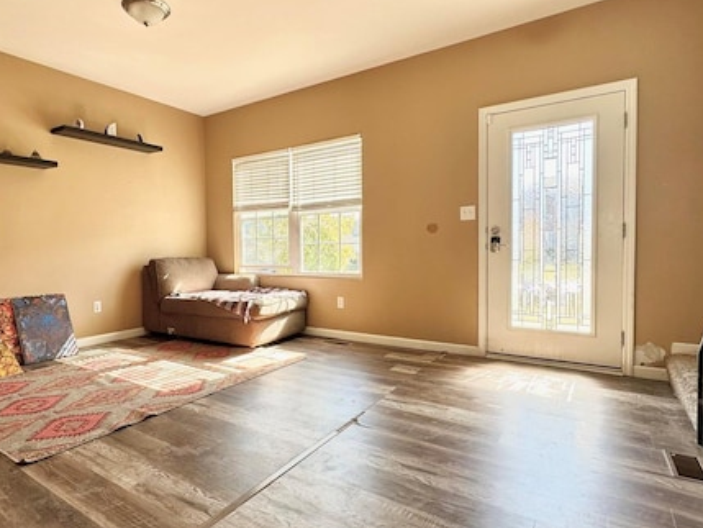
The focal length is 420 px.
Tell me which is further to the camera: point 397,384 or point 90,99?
point 90,99

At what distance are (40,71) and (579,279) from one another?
15.6 feet

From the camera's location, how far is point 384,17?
3149 millimetres

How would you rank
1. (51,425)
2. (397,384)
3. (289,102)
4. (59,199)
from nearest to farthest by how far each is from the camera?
(51,425) < (397,384) < (59,199) < (289,102)

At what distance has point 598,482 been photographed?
70.7 inches

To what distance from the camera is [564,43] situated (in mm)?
3342

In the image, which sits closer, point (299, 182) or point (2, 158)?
point (2, 158)

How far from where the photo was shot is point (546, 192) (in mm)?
3402

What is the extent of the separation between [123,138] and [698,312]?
15.8ft

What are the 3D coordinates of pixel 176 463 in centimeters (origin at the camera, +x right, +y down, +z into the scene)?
(-76, 86, 171)

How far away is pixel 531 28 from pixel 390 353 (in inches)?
109

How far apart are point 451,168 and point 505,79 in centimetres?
76

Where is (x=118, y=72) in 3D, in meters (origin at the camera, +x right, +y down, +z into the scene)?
(-2.20, -1.79, 3.66)

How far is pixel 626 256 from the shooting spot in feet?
10.5

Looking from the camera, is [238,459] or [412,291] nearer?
[238,459]

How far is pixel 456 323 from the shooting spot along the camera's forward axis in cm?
377

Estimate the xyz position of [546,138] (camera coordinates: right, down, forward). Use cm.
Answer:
(140, -93, 341)

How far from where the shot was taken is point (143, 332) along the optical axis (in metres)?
4.31

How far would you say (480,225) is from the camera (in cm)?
361

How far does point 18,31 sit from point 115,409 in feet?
9.54

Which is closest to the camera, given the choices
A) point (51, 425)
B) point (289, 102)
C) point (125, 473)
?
point (125, 473)

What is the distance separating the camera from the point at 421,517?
148 cm

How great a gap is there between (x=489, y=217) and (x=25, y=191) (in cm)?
392
